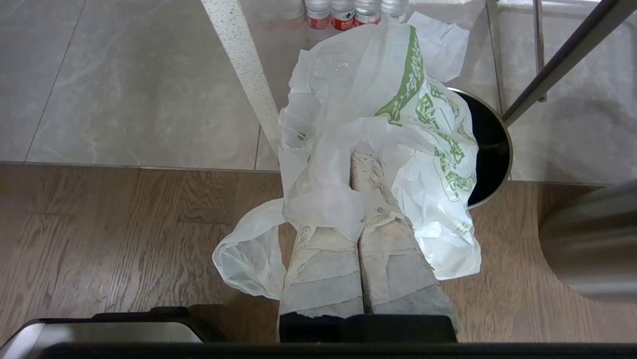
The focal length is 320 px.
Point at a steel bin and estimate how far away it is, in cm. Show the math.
Location: (493, 150)
Edge pixels: (477, 97), (493, 195)
Size in the image = √((493 − 477)² + (195 − 97)²) = 99 px
Physical size ≈ 15.5 cm
Distance = focal length × physical size / size in the image = 320 × 15.5 / 99 = 50.1 cm
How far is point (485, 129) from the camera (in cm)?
51.9
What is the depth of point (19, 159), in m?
0.83
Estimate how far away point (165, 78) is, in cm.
89.1
